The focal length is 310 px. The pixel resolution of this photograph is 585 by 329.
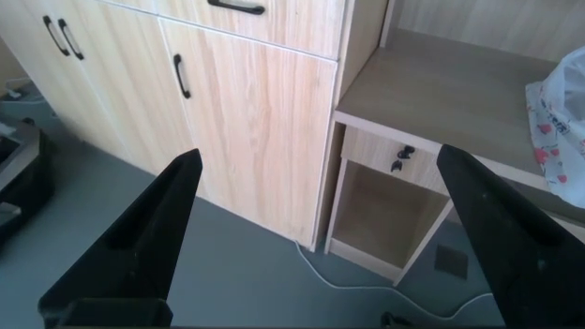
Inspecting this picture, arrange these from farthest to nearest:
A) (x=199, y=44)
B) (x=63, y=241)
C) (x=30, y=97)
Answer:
(x=30, y=97) → (x=63, y=241) → (x=199, y=44)

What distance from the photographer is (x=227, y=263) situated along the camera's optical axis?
1112mm

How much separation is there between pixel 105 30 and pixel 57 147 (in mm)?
983

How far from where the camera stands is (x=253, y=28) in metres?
0.602

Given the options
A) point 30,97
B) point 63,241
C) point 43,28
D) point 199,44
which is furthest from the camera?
point 30,97

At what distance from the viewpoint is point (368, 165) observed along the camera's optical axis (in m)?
0.712

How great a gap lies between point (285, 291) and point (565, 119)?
881mm

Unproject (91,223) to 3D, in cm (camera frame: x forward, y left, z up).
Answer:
(122.9, 81.3, -24.1)

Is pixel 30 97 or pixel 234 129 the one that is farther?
pixel 30 97

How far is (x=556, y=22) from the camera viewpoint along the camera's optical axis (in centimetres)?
72.7

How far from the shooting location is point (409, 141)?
609 millimetres

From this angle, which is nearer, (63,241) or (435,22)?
(435,22)

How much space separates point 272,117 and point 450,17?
540mm

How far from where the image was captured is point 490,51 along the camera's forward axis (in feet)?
2.641

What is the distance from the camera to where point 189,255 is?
1.132 m

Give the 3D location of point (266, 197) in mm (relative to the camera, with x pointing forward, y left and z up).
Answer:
(988, 82, -109)

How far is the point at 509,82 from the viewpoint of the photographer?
2.367ft

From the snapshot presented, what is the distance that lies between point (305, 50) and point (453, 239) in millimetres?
948

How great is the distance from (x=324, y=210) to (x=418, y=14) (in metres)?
0.607

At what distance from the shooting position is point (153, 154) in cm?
115.6

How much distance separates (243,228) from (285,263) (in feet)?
0.718

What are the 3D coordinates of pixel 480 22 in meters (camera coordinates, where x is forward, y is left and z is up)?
(0.791, -0.477, 0.360)

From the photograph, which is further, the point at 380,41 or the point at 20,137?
the point at 20,137
